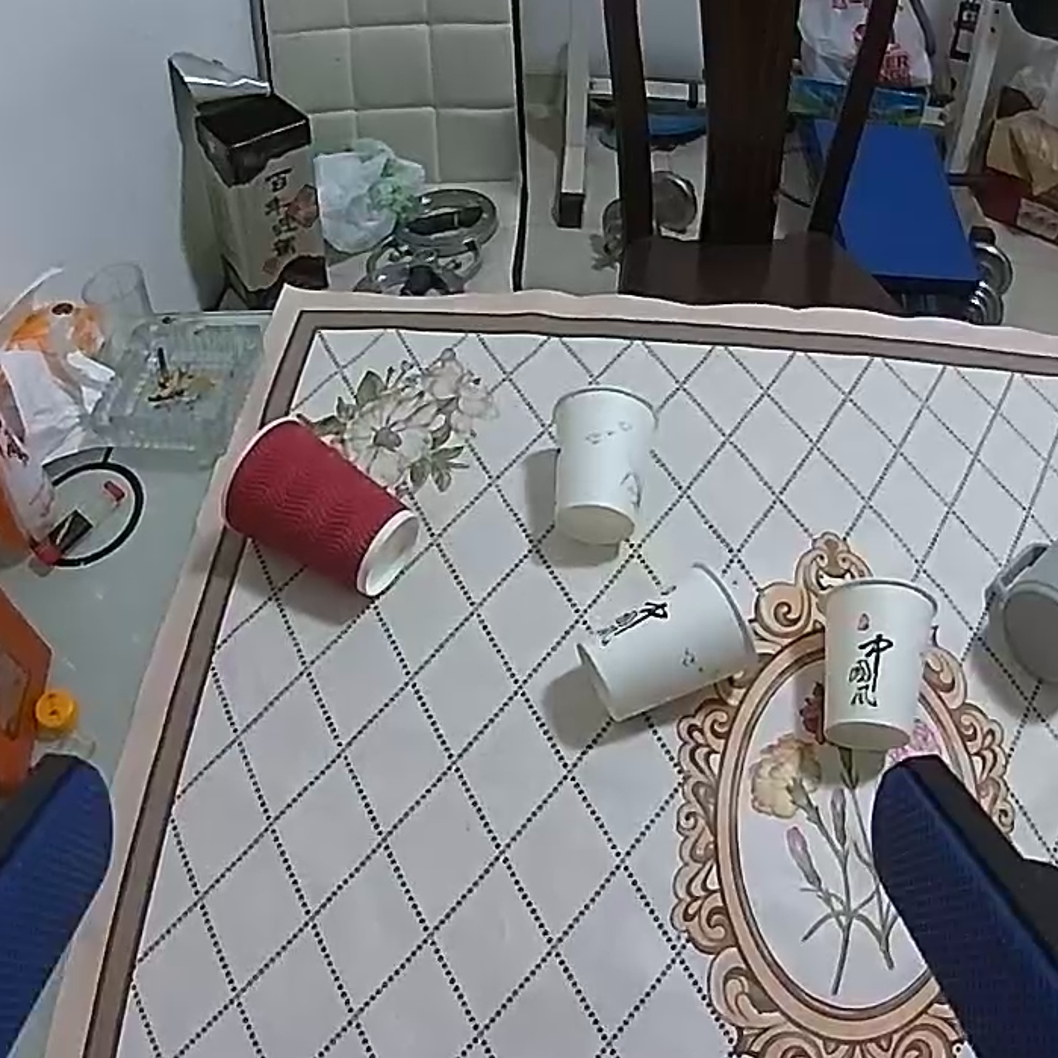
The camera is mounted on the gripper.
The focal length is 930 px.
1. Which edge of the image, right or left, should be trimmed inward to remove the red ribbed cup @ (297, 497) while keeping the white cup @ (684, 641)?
Left.
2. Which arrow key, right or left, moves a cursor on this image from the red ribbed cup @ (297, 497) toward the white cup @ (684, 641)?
Right.
